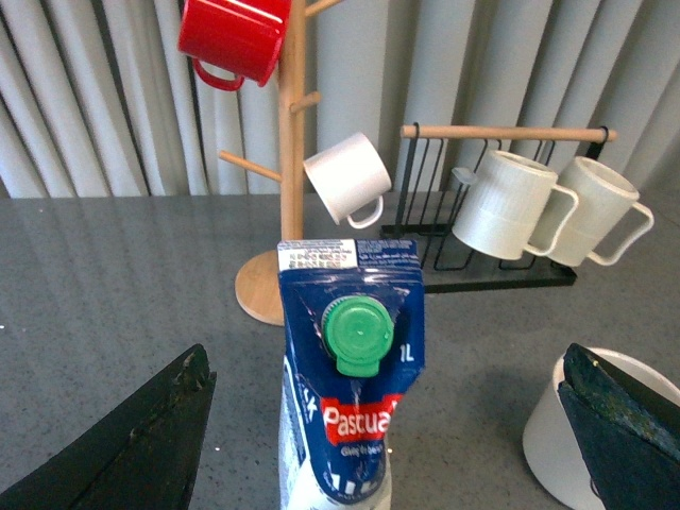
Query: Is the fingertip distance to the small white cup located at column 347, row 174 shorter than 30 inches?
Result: Yep
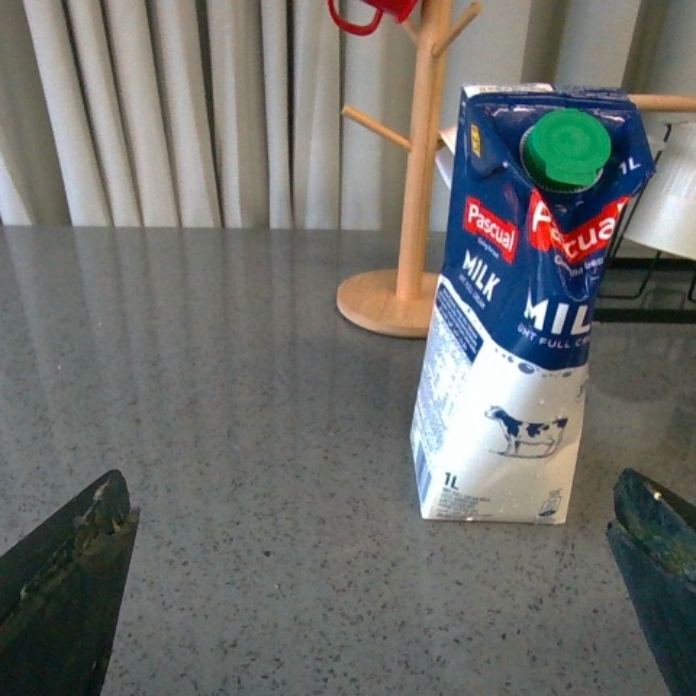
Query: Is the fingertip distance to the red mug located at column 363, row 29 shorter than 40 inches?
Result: Yep
